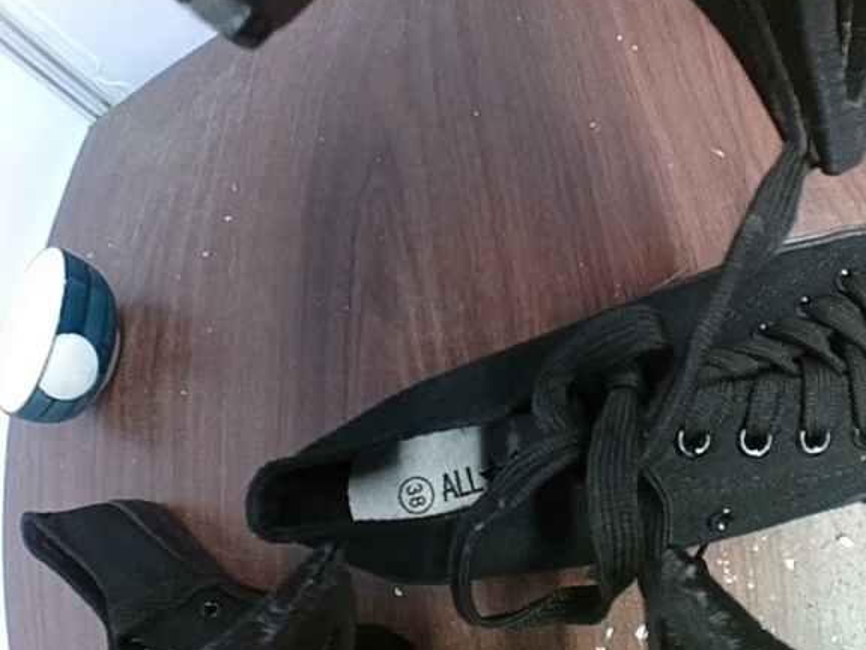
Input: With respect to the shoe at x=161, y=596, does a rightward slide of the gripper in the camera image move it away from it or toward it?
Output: away from it
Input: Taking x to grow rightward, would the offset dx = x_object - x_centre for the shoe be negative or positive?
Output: negative
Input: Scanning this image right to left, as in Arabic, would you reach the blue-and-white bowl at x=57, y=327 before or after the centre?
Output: after
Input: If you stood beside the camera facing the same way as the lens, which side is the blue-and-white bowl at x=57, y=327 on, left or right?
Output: left
